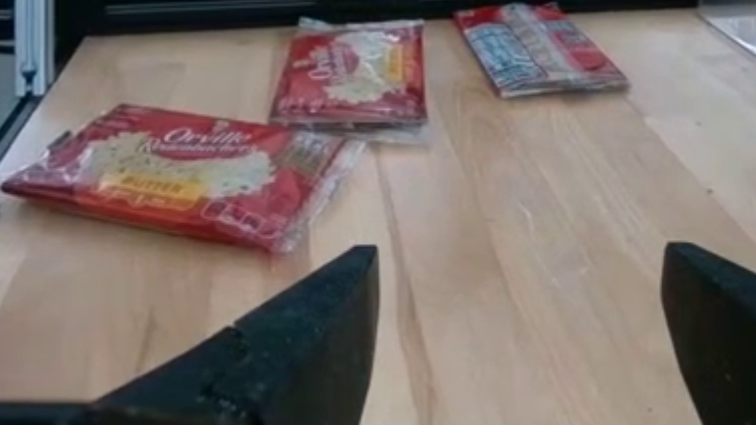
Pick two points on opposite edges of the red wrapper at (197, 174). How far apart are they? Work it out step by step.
Real span ≈ 16.7 cm
Opposite edges: (47, 150), (330, 197)
Apparent span = √((330 − 47)² + (197 − 150)²) = 287 px
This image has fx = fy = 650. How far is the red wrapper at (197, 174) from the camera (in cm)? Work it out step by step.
Depth = focal length × real span ÷ apparent span = 650 × 16.7 ÷ 287 = 37.8 cm
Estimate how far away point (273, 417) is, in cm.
6.2
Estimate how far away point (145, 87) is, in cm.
47.0
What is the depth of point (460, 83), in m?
0.494
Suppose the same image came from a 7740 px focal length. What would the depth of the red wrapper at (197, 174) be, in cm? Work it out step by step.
Depth = focal length × real span ÷ apparent span = 7740 × 16.7 ÷ 287 = 450.4 cm
